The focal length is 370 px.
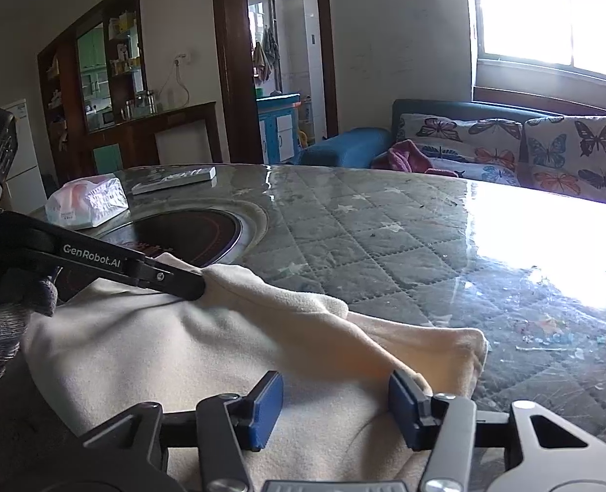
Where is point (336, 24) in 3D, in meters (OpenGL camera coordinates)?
(0.158, 1.284, -1.815)

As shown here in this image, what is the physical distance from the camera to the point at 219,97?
2.395 metres

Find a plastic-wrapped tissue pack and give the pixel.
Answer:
(87, 202)

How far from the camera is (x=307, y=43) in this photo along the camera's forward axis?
12.593 ft

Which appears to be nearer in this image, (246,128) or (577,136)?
(577,136)

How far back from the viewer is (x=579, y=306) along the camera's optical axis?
0.206 meters

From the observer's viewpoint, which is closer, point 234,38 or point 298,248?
point 298,248

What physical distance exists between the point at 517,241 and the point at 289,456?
293 mm

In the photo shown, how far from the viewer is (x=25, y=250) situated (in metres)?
0.140

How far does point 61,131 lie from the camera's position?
3527 mm

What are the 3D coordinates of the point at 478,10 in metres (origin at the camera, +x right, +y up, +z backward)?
(1.144, 1.697, -1.940)

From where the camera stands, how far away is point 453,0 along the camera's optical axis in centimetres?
146.2

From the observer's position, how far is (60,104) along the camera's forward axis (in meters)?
3.387

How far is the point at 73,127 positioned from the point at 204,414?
4571 mm

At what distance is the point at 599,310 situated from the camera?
19.8cm

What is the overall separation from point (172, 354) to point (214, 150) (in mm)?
2596

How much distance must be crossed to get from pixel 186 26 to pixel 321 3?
42.34 inches
